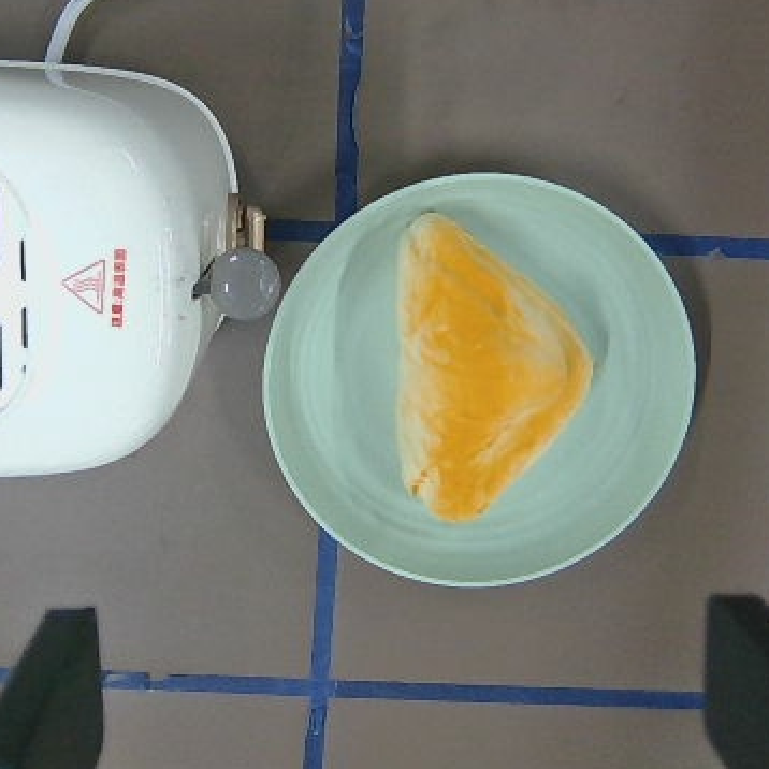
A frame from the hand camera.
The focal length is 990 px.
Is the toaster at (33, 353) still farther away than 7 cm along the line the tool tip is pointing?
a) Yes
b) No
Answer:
a
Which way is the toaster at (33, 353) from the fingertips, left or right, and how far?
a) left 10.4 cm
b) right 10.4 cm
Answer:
a
